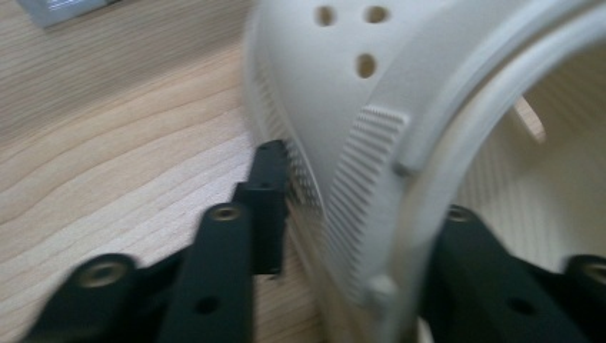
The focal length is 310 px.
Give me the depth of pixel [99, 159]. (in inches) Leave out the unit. 5.6
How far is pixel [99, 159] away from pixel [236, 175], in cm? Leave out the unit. 6.4
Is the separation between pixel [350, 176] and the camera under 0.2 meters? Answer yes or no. Yes.
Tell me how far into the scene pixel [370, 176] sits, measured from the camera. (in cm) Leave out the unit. 6.9
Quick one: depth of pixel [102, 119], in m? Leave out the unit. 0.149
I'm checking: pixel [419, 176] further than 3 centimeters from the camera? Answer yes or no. Yes.
